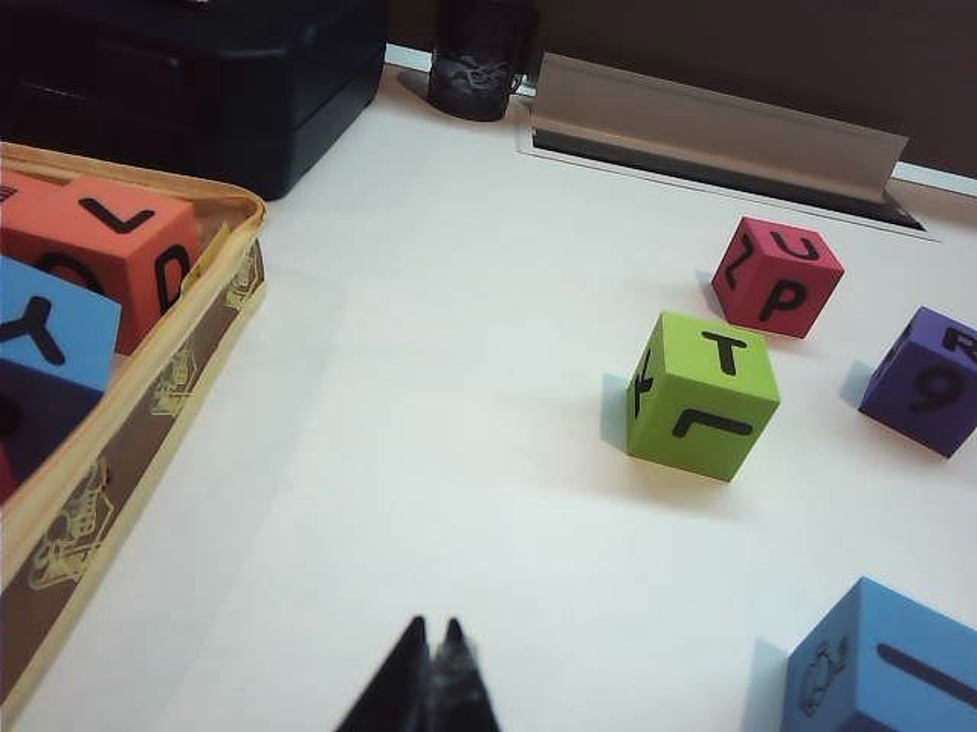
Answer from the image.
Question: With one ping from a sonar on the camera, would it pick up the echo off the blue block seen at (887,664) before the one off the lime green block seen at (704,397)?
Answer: Yes.

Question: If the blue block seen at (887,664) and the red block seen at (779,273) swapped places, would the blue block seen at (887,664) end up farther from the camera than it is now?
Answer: Yes.

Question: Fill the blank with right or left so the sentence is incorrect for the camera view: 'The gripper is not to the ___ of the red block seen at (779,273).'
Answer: Left.

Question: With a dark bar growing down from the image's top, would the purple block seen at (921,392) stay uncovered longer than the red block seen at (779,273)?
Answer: Yes.

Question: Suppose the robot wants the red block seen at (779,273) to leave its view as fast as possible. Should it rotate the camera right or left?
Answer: Left.

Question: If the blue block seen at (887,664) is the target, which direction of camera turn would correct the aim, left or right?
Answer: Right.

